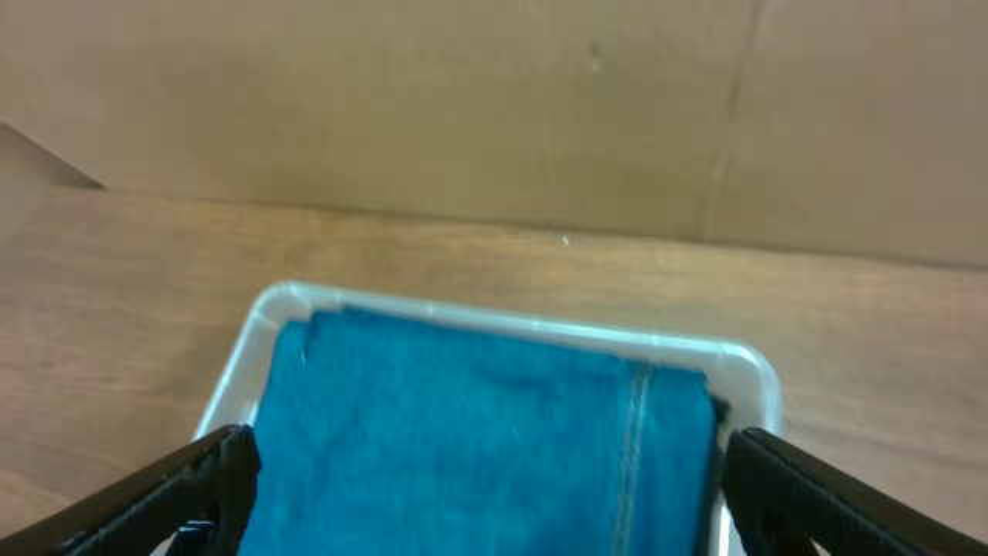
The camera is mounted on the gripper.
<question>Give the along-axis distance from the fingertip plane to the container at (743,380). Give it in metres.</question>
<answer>About 0.18 m, forward only.</answer>
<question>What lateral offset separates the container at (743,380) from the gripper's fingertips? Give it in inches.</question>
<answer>It's 6 in right.</answer>
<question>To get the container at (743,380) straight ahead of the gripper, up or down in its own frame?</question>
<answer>Go down.</answer>
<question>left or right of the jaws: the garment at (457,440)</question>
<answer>Hmm, left.</answer>
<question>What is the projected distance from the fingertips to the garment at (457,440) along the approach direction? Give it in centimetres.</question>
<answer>19 cm in the pointing direction.</answer>
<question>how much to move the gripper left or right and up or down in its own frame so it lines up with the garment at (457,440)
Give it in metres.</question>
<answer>Go 0.02 m left and 0.17 m down.</answer>
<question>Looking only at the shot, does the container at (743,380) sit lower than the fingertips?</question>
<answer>No.</answer>
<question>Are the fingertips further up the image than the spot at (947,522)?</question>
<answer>Yes.</answer>
